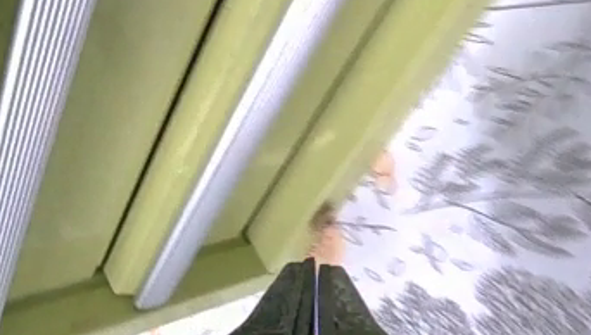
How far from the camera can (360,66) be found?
230 mm

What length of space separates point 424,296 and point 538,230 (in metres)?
0.053

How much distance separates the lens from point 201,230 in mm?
230

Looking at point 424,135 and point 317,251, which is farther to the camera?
point 317,251

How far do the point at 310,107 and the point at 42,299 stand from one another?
0.103m

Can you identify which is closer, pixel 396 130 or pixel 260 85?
pixel 260 85

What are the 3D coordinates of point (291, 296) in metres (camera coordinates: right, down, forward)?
(-0.001, 0.021, 0.119)

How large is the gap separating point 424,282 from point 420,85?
2.67 inches

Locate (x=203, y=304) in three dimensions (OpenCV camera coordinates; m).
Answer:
(-0.034, 0.051, 0.276)

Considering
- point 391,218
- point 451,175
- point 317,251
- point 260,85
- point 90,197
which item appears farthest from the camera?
point 317,251

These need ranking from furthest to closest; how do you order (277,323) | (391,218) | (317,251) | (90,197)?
1. (317,251)
2. (391,218)
3. (90,197)
4. (277,323)

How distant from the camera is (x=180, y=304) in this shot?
26.2 cm

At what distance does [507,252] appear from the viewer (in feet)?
0.734

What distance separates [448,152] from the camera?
0.768 feet

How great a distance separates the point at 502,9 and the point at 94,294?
15.8cm

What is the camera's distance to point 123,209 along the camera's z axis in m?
0.221

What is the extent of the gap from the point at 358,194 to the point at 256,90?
3.58 inches

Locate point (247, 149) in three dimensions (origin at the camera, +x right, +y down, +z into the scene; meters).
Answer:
(-0.013, -0.005, 0.210)

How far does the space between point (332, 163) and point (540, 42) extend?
81mm

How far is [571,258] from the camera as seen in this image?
0.681 ft

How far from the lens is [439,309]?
248 mm

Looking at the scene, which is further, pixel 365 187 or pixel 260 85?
pixel 365 187

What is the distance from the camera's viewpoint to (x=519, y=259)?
0.220 metres
